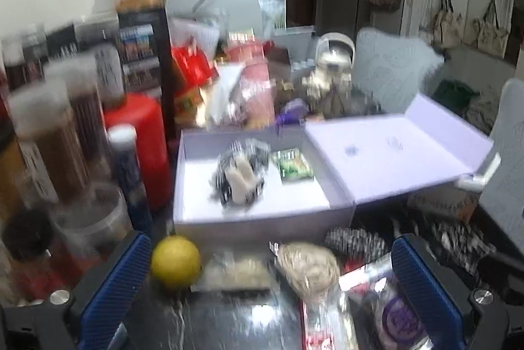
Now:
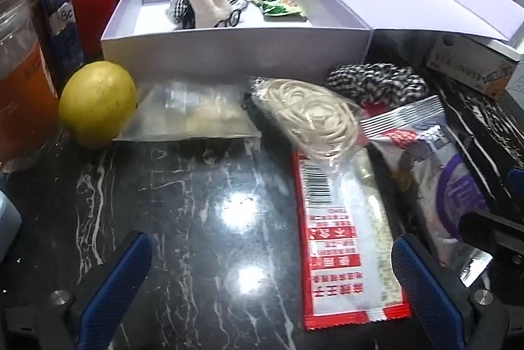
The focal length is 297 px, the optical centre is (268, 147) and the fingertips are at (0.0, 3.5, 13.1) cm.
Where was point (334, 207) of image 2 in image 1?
[322, 327]
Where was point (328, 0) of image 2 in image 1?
[328, 170]
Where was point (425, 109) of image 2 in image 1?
[380, 266]
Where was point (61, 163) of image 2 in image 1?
[151, 297]
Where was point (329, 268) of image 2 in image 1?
out of view
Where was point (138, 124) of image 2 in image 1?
[204, 280]
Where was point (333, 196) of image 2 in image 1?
[322, 321]
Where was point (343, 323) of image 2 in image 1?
out of view
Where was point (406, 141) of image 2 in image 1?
[364, 291]
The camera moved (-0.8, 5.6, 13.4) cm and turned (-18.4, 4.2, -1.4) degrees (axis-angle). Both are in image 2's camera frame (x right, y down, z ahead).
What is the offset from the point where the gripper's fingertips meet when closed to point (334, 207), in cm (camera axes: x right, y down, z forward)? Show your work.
In image 1: (322, 327)
Lens distortion: too large to triangulate
Depth ≈ 16.7 cm
Right of the camera ≈ 3.8 cm
Down from the camera ≈ 3.5 cm
From the fingertips = (right, down, depth) − fingertips = (3.8, 3.5, 16.7) − (0.0, 3.5, 13.1) = (3.8, 0.0, 3.6) cm
Would closing now pinch that exact spot? no
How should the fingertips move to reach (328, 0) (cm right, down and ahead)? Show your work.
In image 1: (328, 170)
Lens distortion: too large to triangulate
Depth ≈ 29.4 cm
Right of the camera ≈ 6.6 cm
Down from the camera ≈ -16.2 cm
From the fingertips = (right, down, depth) − fingertips = (6.6, -16.2, 29.4) − (0.0, 3.5, 13.1) = (6.6, -19.7, 16.3) cm
Would closing now pinch that exact spot? no
